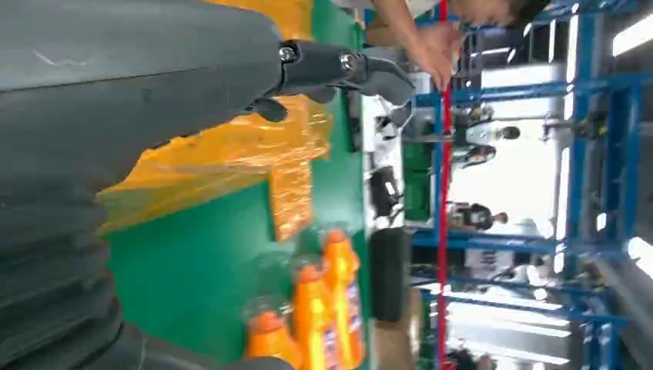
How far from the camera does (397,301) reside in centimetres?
94.7

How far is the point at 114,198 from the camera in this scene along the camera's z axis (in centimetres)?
27.1

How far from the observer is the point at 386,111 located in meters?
1.027

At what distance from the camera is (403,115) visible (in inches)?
40.64

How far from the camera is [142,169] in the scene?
296mm

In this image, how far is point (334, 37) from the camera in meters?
0.730

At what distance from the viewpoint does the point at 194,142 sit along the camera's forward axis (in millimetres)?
354
